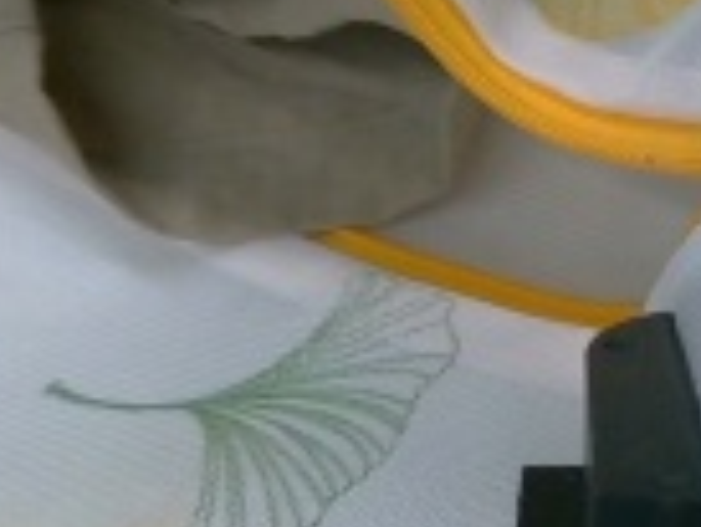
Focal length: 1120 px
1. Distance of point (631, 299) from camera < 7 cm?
Nope.
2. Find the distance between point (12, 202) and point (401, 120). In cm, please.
~6.3 cm
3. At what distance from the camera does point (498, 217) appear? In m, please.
Roughly 0.174 m from the viewpoint.
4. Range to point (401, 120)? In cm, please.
Roughly 18.1 cm from the viewpoint.
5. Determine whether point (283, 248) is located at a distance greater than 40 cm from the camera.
Nope.
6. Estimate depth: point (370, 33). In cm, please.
It's about 18.6 cm away.
